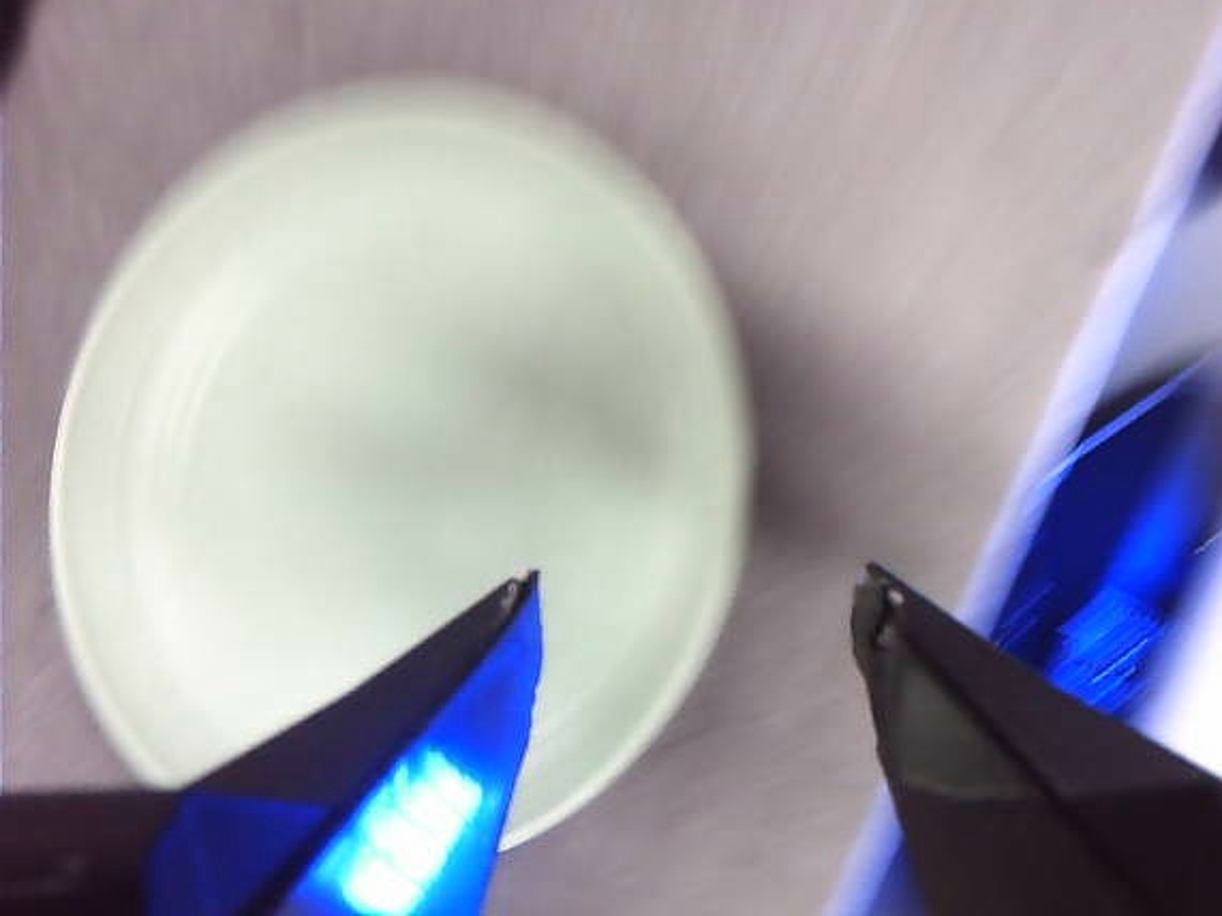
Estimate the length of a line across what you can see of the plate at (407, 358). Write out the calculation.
Actual size ≈ 19.4 cm
Edges: (70, 392), (744, 509)
Size in the image = √((744 − 70)² + (509 − 392)²) = 684 px
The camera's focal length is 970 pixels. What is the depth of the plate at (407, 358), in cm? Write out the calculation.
Distance = focal length × actual size ÷ size in the image = 970 × 19.4 ÷ 684 = 27.5 cm
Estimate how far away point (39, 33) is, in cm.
32.9
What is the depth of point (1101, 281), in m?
0.236
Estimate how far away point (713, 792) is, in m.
0.251
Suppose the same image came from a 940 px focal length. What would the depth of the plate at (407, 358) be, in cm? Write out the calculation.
Distance = focal length × actual size ÷ size in the image = 940 × 19.4 ÷ 684 = 26.7 cm
